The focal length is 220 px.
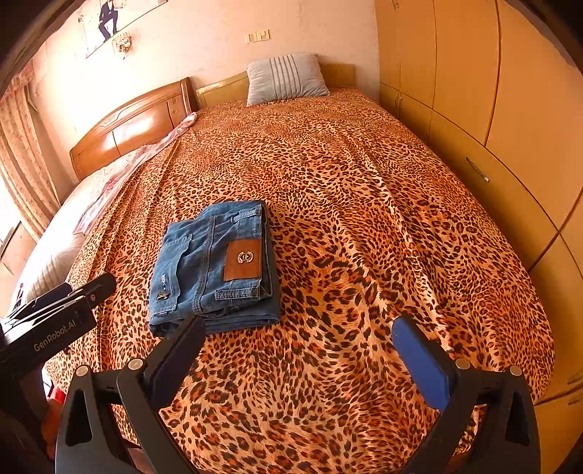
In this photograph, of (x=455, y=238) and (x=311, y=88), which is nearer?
(x=455, y=238)

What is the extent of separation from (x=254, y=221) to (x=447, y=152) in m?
0.99

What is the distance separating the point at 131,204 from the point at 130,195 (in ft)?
0.29

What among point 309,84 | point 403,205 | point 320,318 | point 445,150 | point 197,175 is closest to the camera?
point 320,318

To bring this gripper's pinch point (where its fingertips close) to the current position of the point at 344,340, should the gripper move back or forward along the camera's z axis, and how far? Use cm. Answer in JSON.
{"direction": "forward", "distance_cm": 14.9}

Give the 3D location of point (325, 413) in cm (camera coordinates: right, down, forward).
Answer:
(3.6, 20.1, 21.8)

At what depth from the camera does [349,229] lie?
391mm

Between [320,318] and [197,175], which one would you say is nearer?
[320,318]

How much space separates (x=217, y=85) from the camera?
1.32m

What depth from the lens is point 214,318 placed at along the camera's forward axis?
0.972 feet

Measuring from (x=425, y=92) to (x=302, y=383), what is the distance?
1362 millimetres

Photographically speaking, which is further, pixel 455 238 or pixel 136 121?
pixel 136 121

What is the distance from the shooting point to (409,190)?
0.46m

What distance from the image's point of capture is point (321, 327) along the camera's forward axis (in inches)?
11.45

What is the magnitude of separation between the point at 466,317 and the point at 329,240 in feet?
0.88

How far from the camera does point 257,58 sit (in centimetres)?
122.2

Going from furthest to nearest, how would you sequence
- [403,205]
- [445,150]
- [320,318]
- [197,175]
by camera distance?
[445,150]
[197,175]
[403,205]
[320,318]

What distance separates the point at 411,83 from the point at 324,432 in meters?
1.56

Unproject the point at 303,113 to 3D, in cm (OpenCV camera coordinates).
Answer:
(3.4, -62.9, 90.5)

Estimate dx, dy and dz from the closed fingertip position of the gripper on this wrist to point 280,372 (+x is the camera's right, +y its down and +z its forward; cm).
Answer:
(-2.3, 12.5, 13.2)

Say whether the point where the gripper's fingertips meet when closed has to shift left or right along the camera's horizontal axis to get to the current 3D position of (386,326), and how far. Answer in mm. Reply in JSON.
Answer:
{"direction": "right", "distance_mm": 123}

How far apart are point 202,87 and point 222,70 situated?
0.732ft

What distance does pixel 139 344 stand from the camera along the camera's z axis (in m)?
0.29

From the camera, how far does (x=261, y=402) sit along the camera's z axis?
23.5 cm

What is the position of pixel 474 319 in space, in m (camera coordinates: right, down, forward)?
(0.273, 0.109, 0.249)

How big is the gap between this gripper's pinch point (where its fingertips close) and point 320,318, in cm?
18.4

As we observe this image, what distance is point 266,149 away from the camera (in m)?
0.66
